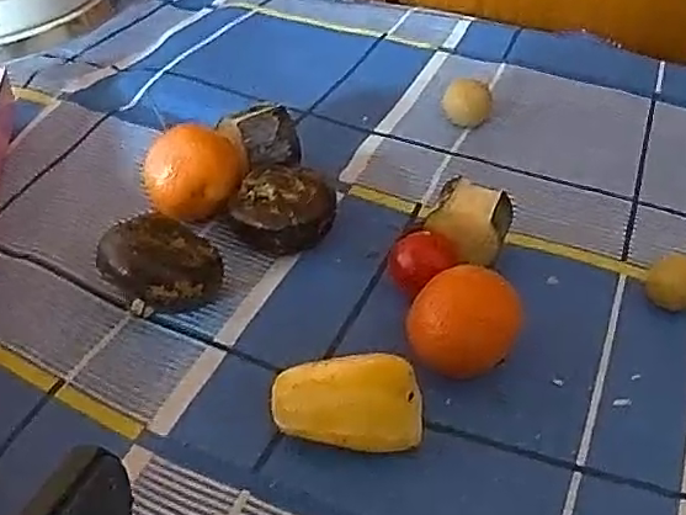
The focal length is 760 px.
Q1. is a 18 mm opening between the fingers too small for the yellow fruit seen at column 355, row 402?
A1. Yes

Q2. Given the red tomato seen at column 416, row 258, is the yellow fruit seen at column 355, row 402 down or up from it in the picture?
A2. Down

